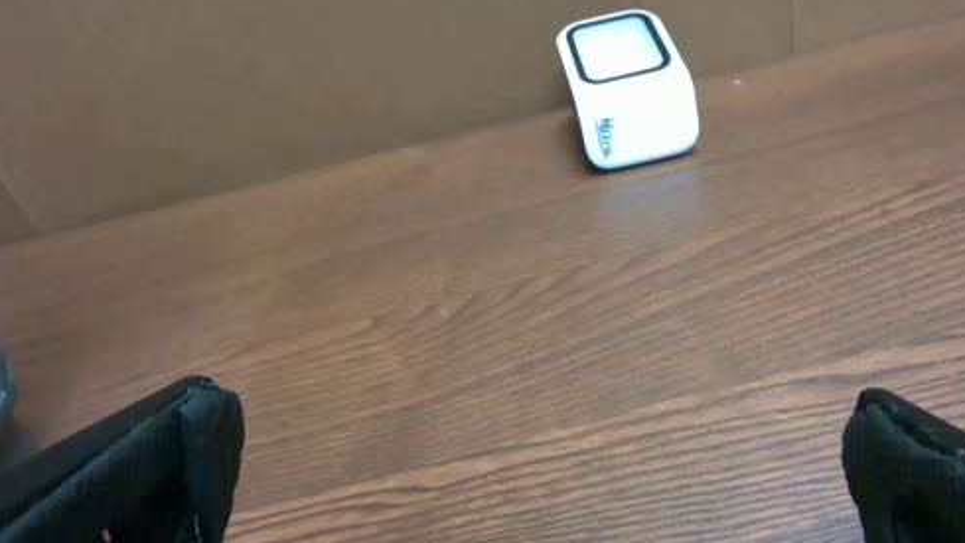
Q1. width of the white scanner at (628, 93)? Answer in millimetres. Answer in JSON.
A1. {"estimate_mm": 89}

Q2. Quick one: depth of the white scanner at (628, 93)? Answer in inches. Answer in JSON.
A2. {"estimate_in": 18.9}

